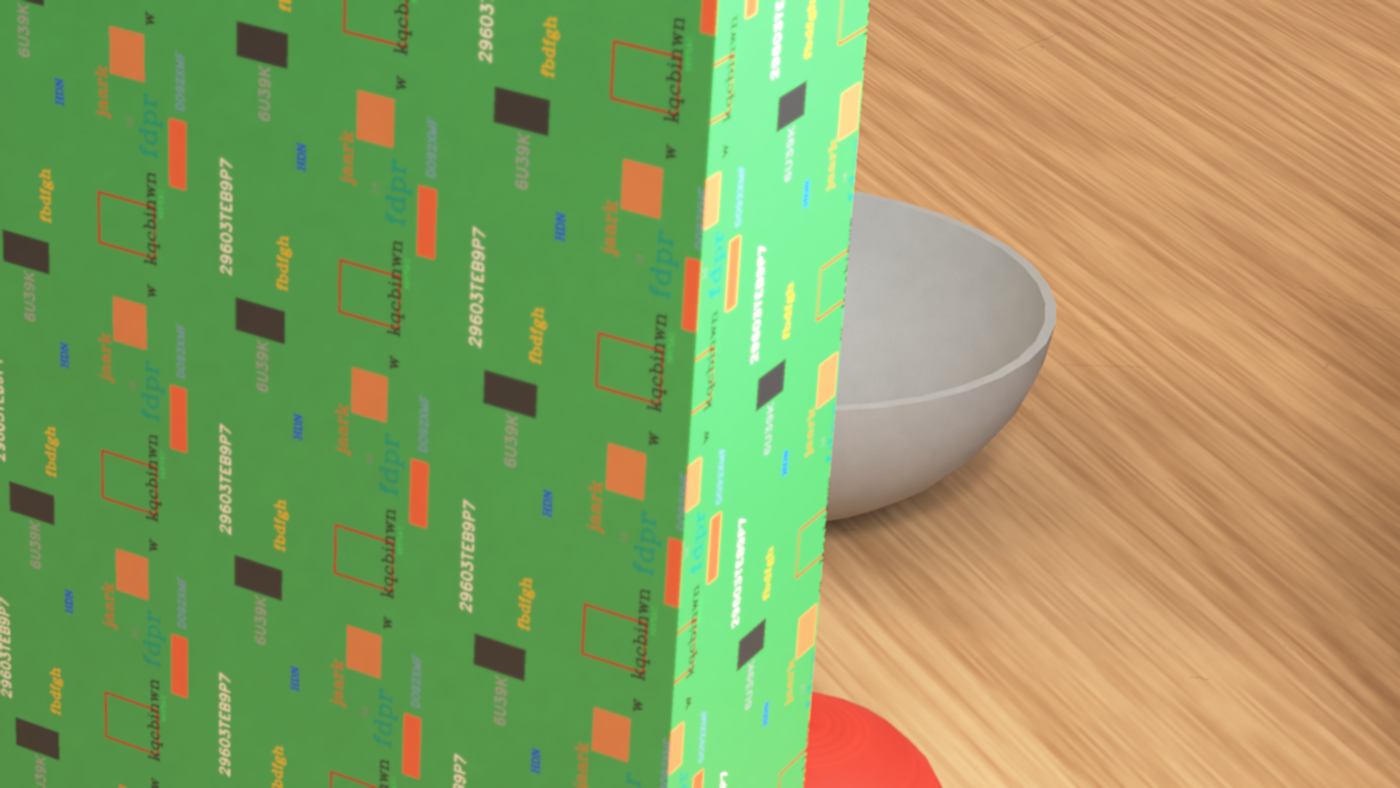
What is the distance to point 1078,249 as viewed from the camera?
1147 millimetres

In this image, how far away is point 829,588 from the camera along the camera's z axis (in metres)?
0.931

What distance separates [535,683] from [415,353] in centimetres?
6.2

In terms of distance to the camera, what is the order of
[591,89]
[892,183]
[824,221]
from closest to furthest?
1. [591,89]
2. [824,221]
3. [892,183]

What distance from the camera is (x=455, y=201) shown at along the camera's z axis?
590 mm

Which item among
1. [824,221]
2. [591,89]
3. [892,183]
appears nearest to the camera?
[591,89]

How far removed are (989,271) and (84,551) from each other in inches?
15.91

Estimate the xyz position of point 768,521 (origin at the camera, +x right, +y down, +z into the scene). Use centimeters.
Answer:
(1.2, 2.2, 62.2)

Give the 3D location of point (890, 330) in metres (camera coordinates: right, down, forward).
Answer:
(0.055, -0.018, 1.028)

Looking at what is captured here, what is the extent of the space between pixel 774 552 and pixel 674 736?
4.0cm

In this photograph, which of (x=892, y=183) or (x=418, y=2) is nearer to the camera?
(x=418, y=2)

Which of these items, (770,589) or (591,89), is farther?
(770,589)

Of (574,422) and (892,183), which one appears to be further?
(892,183)

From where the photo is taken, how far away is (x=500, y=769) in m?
0.629

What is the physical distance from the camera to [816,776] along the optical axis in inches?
28.48

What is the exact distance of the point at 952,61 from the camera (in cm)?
130.0

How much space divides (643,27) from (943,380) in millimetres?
458

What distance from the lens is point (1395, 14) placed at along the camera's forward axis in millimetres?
1378

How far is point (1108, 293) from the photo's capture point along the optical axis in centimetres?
111.7

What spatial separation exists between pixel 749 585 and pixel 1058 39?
0.736 meters

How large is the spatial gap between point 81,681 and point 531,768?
99 millimetres

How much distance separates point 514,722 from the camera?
62.4 cm

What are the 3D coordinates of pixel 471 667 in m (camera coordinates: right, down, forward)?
(-0.040, 0.048, 0.624)
